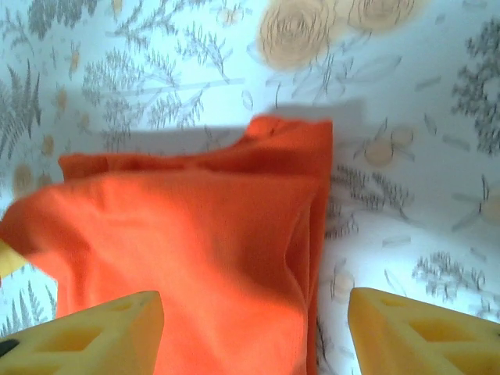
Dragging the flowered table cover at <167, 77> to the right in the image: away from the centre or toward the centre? toward the centre
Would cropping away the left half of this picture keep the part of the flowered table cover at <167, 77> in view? no
